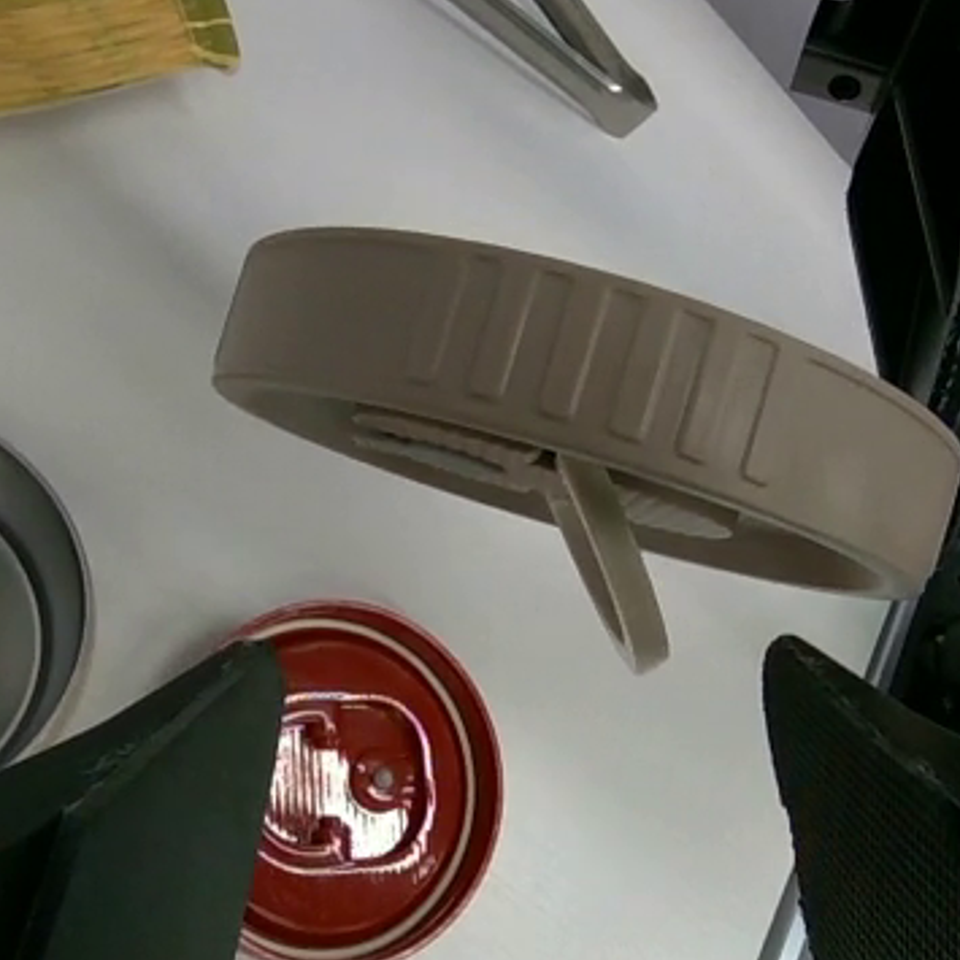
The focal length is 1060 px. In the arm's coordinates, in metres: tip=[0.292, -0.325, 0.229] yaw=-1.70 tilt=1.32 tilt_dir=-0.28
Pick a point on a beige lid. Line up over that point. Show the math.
Beige lid: pixel (609, 406)
Where the gripper would land: (157, 833)
Offset right in the image ≈ -0.012 m (measured in the arm's xy plane; from this camera angle, the point appears right of the landing spot)
Offset up in the image ≈ 0.018 m
Image right, in the arm's axes = (cos(yaw), sin(yaw)) = (cos(-1.70), sin(-1.70)) = (-0.129, -0.992)
Image up, in the arm's axes = (-sin(yaw), cos(yaw)) = (0.992, -0.129)
Move = offset right × image right + offset up × image up = -0.012 × (-0.129, -0.992) + 0.018 × (0.992, -0.129) = (0.019, 0.010) m
Goal = tip + move = (0.292, -0.325) + (0.019, 0.010) = (0.311, -0.315) m
Length of the move = √(0.019² + 0.010²) = 0.021 m
Lined up before moving (within 0.02 m)? 0.021 ≥ 0.02, so no
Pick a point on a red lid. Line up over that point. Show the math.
Red lid: pixel (388, 790)
Where the gripper would land: (157, 833)
Offset right in the image ≈ 0.073 m
Offset up in the image ≈ 0.019 m
Image right, in the arm's axes = (cos(yaw), sin(yaw)) = (cos(-1.70), sin(-1.70)) = (-0.129, -0.992)
Image up, in the arm's axes = (-sin(yaw), cos(yaw)) = (0.992, -0.129)
Move = offset right × image right + offset up × image up = 0.073 × (-0.129, -0.992) + 0.019 × (0.992, -0.129) = (0.009, -0.075) m
Goal = tip + move = (0.292, -0.325) + (0.009, -0.075) = (0.301, -0.400) m
Length of the move = √(0.009² + (-0.075)²) = 0.076 m
Lined up before moving (within 0.02 m)? 0.076 ≥ 0.02, so no
